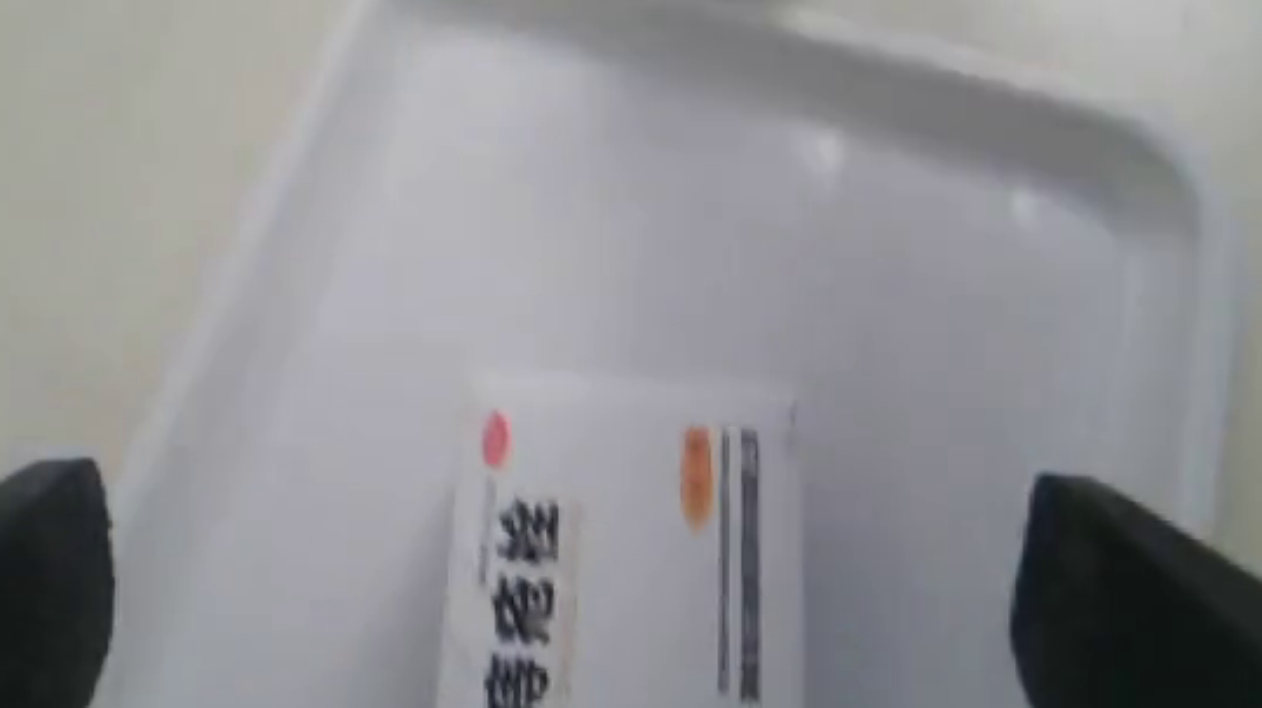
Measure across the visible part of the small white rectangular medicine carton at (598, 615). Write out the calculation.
Actual size ≈ 5.2 cm
Edge pixels: (444, 615), (803, 615)
Size in pixels = 803 − 444 = 359 px
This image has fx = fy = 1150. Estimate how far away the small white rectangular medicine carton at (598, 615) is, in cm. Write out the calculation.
Depth = focal length × actual size ÷ size in pixels = 1150 × 5.2 ÷ 359 = 16.7 cm
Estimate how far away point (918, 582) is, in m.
0.210
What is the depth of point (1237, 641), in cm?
8.5
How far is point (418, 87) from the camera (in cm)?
25.4
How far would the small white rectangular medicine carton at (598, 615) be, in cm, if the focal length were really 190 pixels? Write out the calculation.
Depth = focal length × actual size ÷ size in pixels = 190 × 5.2 ÷ 359 = 2.8 cm
